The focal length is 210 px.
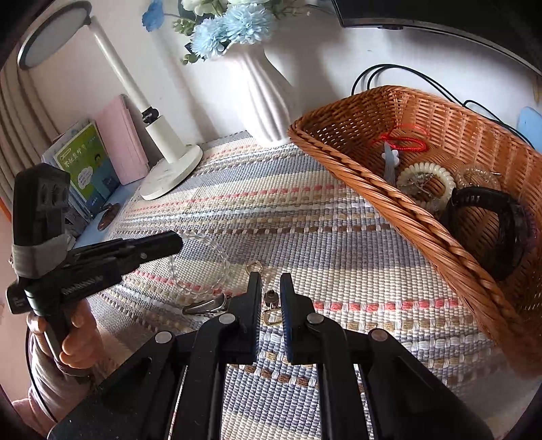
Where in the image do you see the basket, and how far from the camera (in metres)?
(389, 210), 0.096 metres

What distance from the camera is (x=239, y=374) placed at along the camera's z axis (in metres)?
0.12

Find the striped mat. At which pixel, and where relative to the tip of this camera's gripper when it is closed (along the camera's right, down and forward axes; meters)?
(305, 216), offset (0.032, -0.045, 0.069)

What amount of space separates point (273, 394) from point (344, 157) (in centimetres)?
16.8

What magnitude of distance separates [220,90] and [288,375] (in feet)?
1.46

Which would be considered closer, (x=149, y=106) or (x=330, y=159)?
(x=330, y=159)

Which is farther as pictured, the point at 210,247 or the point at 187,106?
the point at 187,106

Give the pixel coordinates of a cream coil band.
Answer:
(426,173)

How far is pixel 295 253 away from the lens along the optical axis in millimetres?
176

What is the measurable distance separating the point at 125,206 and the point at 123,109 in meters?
0.26

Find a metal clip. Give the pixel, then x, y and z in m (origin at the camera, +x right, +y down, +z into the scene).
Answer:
(205, 304), at (-0.058, 0.070, 0.168)

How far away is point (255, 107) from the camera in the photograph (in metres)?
0.25

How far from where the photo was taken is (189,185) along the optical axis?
333mm

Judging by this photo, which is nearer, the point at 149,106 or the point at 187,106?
the point at 149,106

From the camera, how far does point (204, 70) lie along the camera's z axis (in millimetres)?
307

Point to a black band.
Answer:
(491, 216)

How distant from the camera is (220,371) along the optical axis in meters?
0.05

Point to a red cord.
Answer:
(404, 138)

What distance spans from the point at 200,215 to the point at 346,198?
17.9 cm

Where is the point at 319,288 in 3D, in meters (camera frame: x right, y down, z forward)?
(0.037, 0.047, 0.147)

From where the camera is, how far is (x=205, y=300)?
6.73 inches

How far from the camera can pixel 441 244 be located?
71 mm

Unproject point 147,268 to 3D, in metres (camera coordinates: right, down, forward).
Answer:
(-0.160, 0.057, 0.232)
